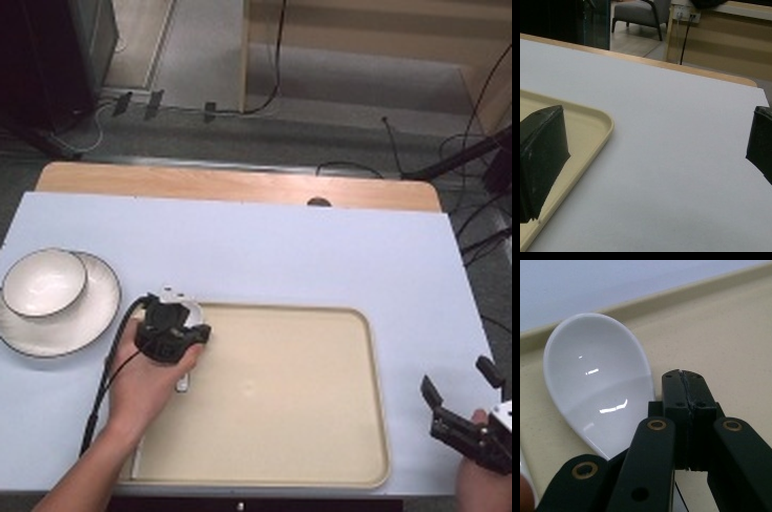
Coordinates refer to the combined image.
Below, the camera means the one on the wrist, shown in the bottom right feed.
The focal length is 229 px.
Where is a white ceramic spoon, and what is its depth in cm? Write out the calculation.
Position in the image: (595, 379)
Edges: (559, 408), (643, 352)
Size in the image = √((643 - 559)² + (408 - 352)²) = 101 px
Real size ≈ 4.3 cm
Depth = focal length · real size / size in the image = 229 · 4.3 / 101 = 9.7 cm
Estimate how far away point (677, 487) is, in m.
0.10
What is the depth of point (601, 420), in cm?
10.1
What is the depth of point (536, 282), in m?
0.12
